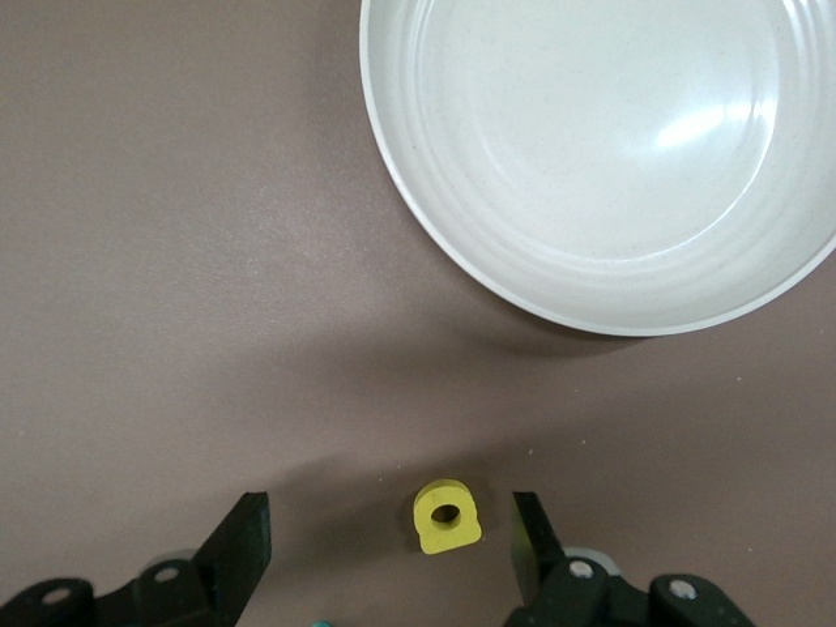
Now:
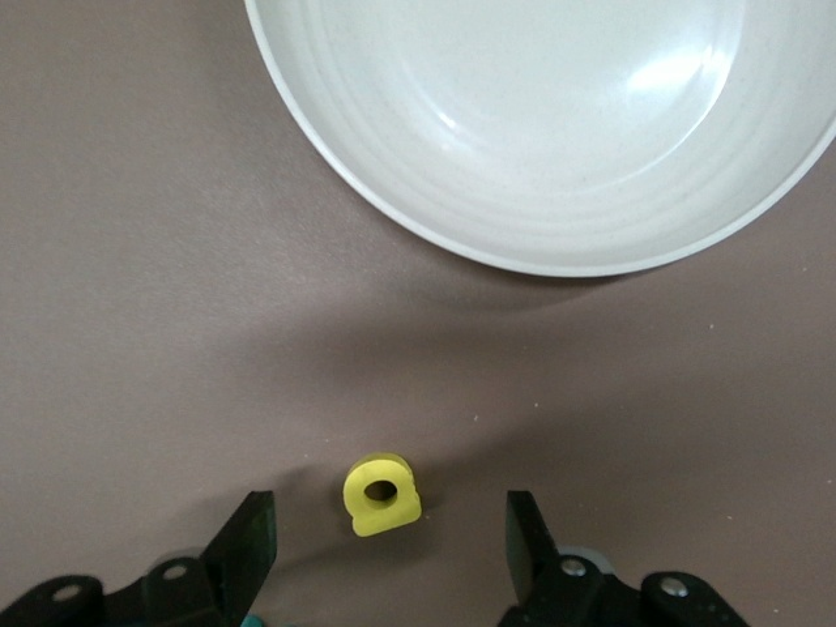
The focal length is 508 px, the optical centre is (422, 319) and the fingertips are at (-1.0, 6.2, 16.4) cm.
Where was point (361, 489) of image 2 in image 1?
[430, 512]
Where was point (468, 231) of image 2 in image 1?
[520, 283]
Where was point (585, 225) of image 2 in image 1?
[632, 289]
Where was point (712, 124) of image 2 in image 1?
[746, 204]
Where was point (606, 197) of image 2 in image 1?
[651, 264]
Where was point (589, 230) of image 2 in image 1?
[635, 294]
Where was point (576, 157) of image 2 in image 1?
[626, 225]
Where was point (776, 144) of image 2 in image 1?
[802, 225]
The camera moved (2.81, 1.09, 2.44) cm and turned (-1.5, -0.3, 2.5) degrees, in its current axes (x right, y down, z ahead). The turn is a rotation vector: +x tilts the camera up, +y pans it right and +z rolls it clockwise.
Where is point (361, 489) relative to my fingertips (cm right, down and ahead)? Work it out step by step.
Match in image 1: (430, 512)
Lens distortion: small
Without the rotation = (430, 512) rotated by (1.5, 0.3, -2.5) degrees = (441, 496)
Parallax in x = 441 - 361 = 80 px
Pixels from centre = 441 - 422 = 19 px
Depth = (focal length * move right - pixels from centre * move ahead) / parallax = (508 * 2.81 - 19 * 2.44) / 80 = (1427.48 - 46.36) / 80 = 1381.12 / 80 = 17.3 cm
Right of the camera = (x - centre x) * depth / focal length = (361 - 422) * 17.3 / 508 = -2.1 cm
Down from the camera = (y - centre y) * depth / focal length = (489 - 319) * 17.3 / 508 = 5.8 cm
From the fingertips = (right, down, depth) - fingertips = (-2.1, 5.8, 17.3) - (-1.0, 6.2, 16.4) = (-1.1, -0.4, 0.9) cm
Between the fingers? maybe
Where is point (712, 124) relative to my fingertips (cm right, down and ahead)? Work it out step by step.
Match in image 1: (746, 204)
Lens distortion: small
Without the rotation = (746, 204) rotated by (1.5, 0.3, -2.5) degrees = (746, 175)
Parallax in y = 175 - 124 = 51 px
Pixels from centre = 175 - 319 = -144 px
Depth = (focal length * move down - pixels from centre * move ahead) / parallax = (508 * 1.09 - (-144) * 2.44) / 51 = (553.72 - (-351.36)) / 51 = 905.08 / 51 = 17.7 cm
Right of the camera = (x - centre x) * depth / focal length = (712 - 422) * 17.7 / 508 = 10.1 cm
Down from the camera = (y - centre y) * depth / focal length = (124 - 319) * 17.7 / 508 = -6.8 cm
From the fingertips = (right, down, depth) - fingertips = (10.1, -6.8, 17.7) - (-1.0, 6.2, 16.4) = (11.1, -13.0, 1.3) cm
Between the fingers? no
